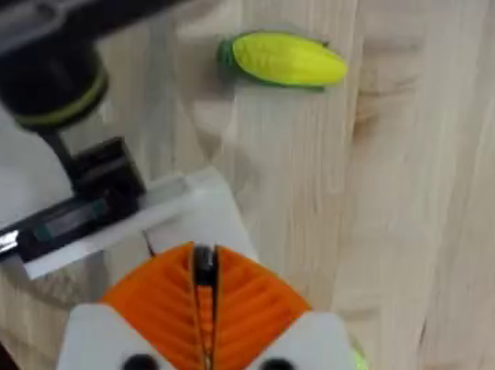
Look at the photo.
What does the vegetable near (284, 60) measure across, in mm? No need to be exact.

33 millimeters

Length of the vegetable near (284, 60), in mm? No need to be exact.

88 millimeters

What distance separates the vegetable near (284, 60) from the camera, in mm? No need to be exact.

331 millimeters

